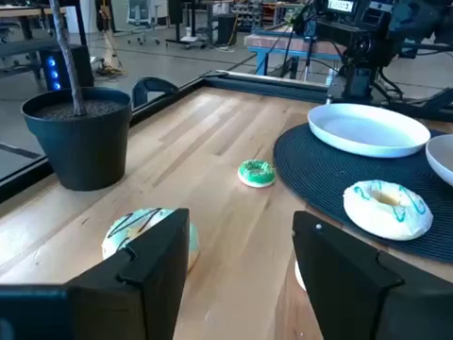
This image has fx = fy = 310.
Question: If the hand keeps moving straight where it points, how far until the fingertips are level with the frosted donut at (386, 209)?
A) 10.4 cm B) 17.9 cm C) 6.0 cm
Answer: B

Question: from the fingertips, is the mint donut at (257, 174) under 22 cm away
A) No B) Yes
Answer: A

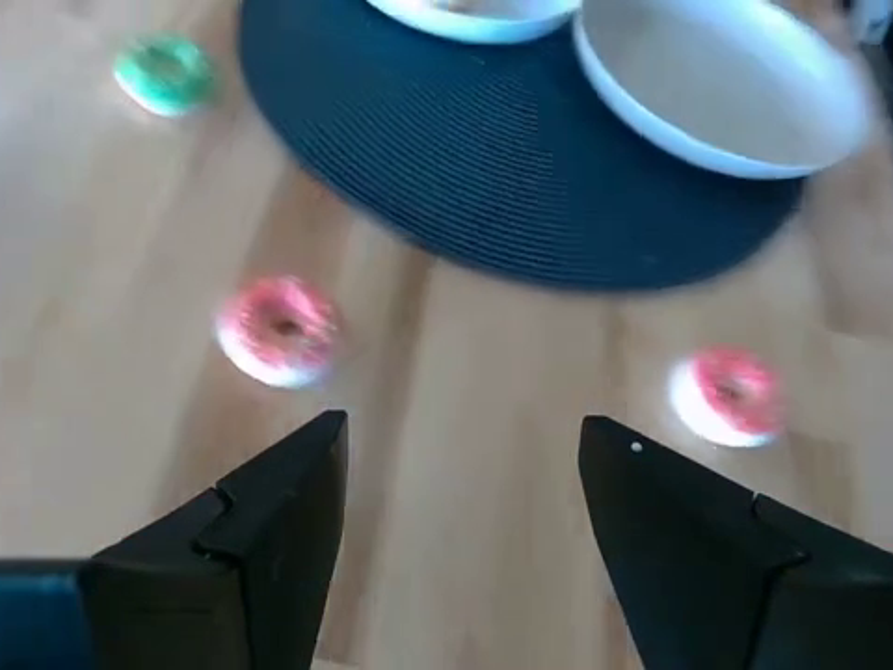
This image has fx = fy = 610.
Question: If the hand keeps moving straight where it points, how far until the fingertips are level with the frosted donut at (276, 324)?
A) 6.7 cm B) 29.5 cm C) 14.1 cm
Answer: C

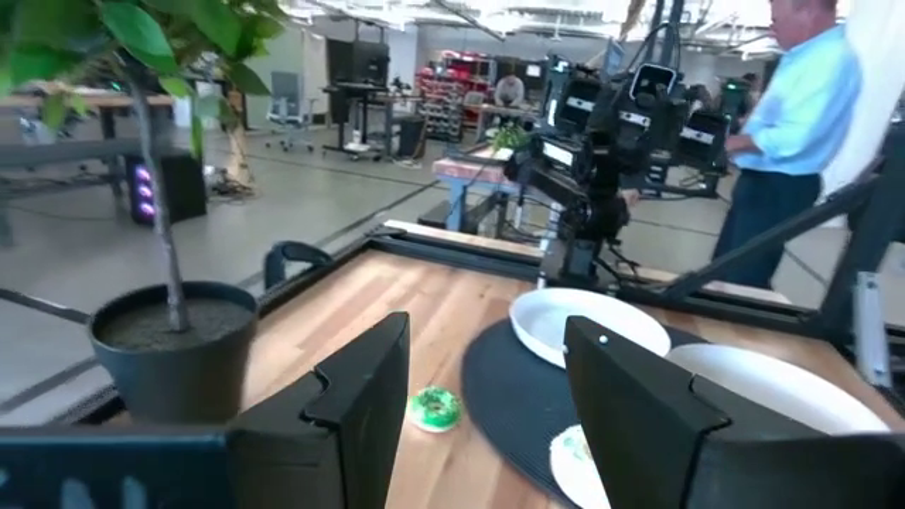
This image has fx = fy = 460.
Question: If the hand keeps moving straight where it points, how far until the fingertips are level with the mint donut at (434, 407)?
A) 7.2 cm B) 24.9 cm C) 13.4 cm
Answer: B

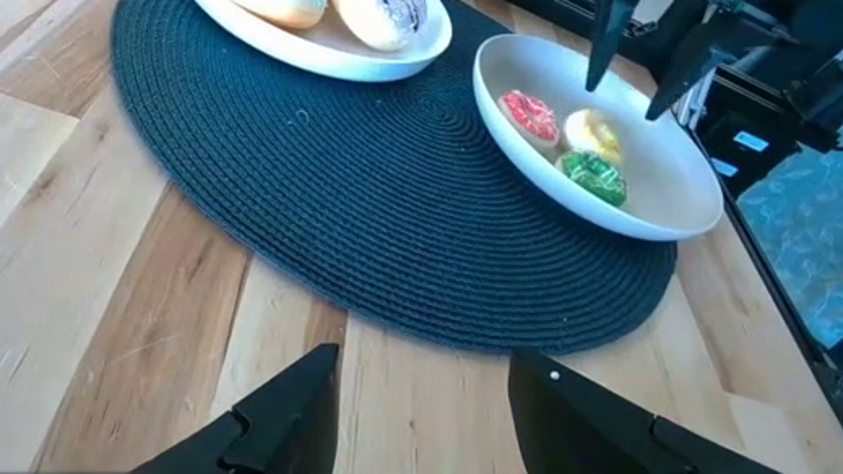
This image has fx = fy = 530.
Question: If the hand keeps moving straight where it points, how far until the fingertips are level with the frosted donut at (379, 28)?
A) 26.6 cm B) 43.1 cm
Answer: A

